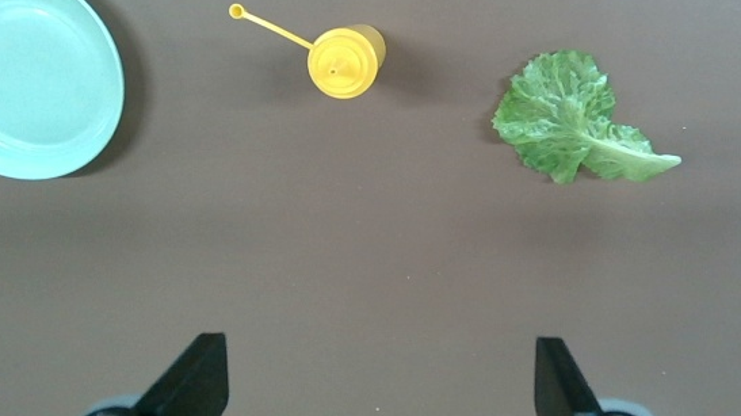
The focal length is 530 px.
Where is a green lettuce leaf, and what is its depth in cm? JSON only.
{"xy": [554, 114], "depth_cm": 49.1}
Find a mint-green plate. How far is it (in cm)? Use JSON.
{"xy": [54, 87], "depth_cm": 49.3}
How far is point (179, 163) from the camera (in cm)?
52.0
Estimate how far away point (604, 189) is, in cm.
53.0
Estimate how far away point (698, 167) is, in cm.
52.4
